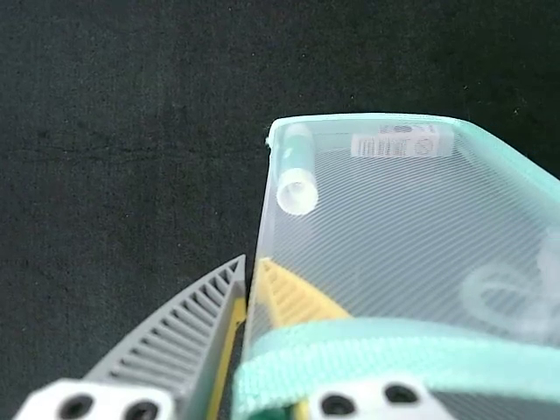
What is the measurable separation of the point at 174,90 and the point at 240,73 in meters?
0.041

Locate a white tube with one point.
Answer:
[296, 179]

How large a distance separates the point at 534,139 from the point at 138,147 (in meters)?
0.236

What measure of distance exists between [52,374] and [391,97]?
274mm

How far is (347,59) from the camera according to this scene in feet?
0.769

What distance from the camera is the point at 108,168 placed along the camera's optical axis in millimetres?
246

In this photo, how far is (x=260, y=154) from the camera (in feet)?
0.788

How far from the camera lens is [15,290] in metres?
0.253

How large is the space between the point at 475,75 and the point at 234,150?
148 mm

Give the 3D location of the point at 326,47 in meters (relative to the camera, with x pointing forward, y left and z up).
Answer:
(0.235, -0.033, 0.092)

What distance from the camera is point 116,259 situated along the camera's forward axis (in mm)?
248

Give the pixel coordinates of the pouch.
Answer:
[411, 227]

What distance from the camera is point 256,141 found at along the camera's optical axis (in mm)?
240

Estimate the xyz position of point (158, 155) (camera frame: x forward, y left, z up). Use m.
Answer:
(0.243, 0.068, 0.030)

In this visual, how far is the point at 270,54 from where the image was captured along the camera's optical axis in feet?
0.774

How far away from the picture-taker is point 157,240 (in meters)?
0.246
